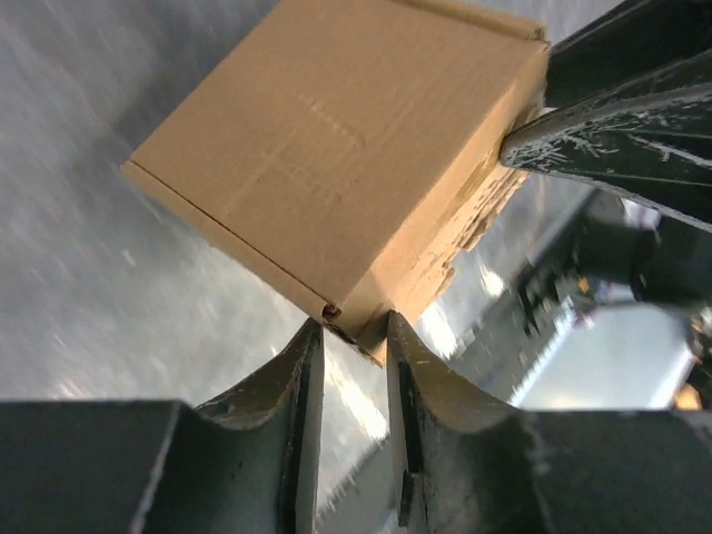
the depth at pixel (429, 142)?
126 millimetres from the camera.
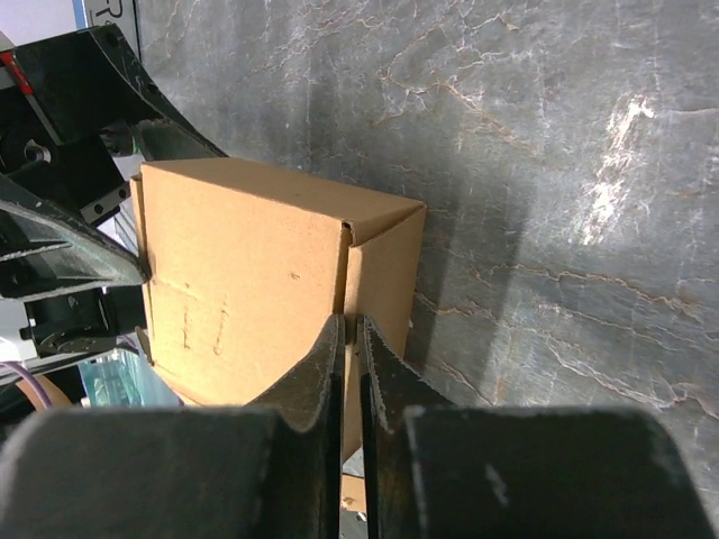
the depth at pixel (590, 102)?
126 millimetres from the camera.
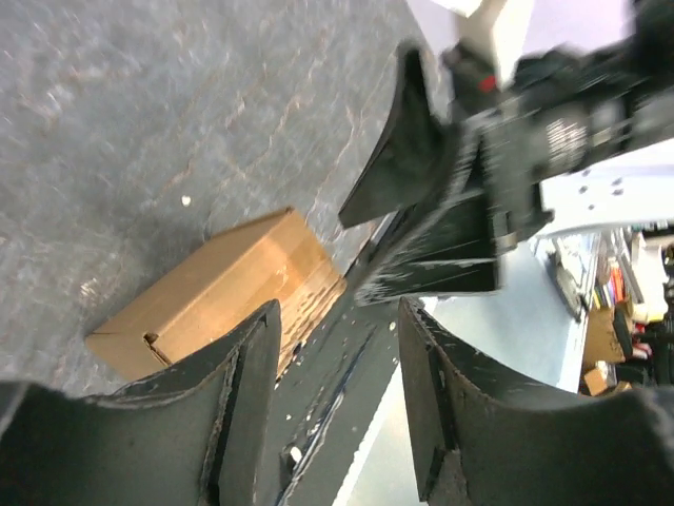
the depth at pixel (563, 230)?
383 millimetres from the camera.
